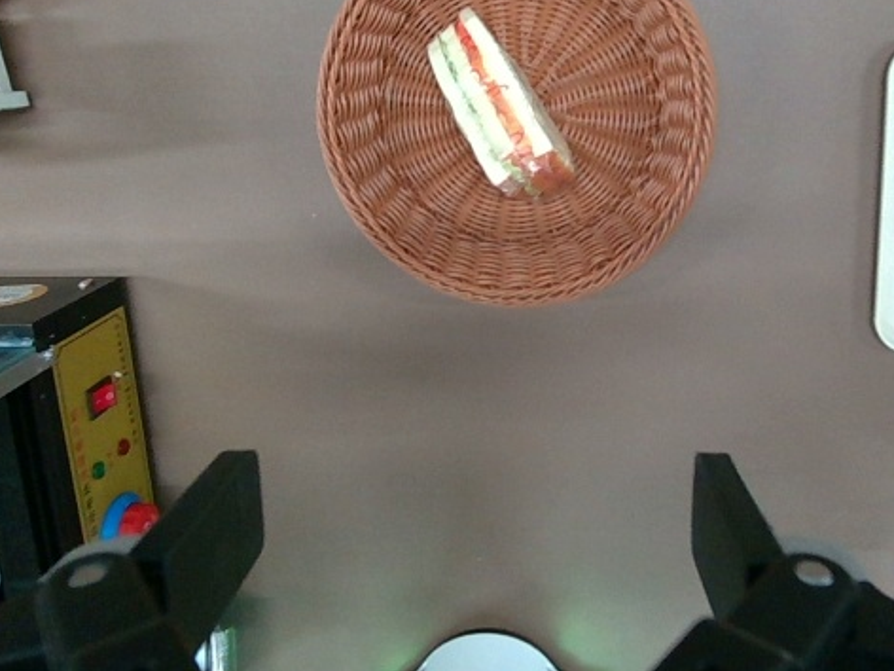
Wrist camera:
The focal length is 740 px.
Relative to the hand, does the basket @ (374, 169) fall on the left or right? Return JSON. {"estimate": "left"}
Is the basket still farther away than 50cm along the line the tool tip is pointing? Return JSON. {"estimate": false}
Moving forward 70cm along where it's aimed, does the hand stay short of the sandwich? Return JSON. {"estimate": false}
